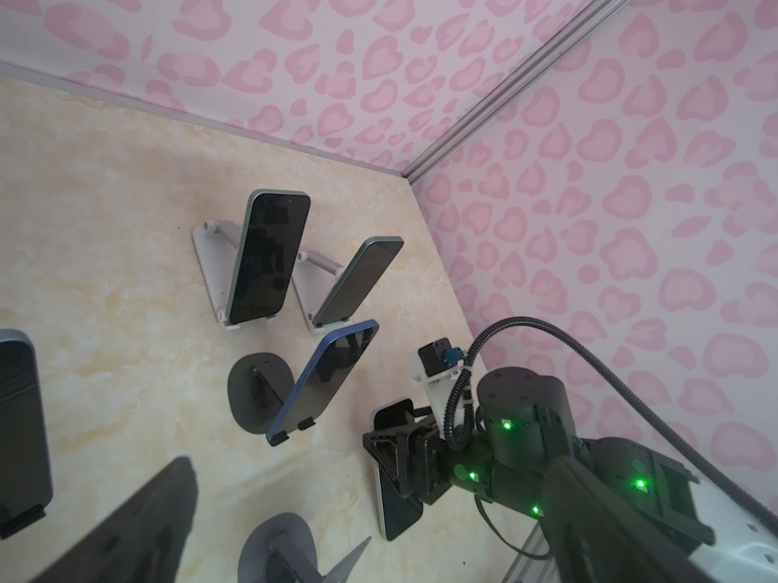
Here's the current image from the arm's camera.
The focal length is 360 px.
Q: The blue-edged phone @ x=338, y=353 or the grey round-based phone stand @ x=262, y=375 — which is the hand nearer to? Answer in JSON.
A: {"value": "blue-edged phone"}
